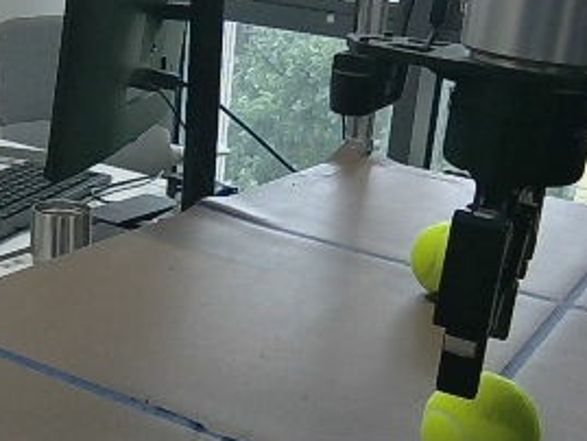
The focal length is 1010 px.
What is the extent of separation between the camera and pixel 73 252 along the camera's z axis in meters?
0.912

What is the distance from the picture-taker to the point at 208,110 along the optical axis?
1.225 metres

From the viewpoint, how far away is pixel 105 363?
70.3cm

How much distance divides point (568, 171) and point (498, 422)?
164 millimetres

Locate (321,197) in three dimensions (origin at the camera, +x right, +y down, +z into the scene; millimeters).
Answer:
(33, -27, 1193)

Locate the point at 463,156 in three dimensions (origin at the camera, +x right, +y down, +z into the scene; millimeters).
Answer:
(79, -30, 470)

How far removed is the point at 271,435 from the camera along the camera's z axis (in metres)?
0.628

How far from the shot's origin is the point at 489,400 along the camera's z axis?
0.567 meters

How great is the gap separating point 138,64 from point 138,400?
1.970 feet

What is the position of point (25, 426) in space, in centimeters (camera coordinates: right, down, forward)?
(-16.1, 12.4, 60.8)

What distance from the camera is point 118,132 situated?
3.791ft

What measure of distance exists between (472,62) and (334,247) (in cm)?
56.4

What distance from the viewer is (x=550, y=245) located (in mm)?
1101

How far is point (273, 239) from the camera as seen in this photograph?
102.1cm

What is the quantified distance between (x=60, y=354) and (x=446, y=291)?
33.4 centimetres

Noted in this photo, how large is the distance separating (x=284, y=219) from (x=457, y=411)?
0.541 metres

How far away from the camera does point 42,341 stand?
0.727m

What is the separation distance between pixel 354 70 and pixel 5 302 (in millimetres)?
407
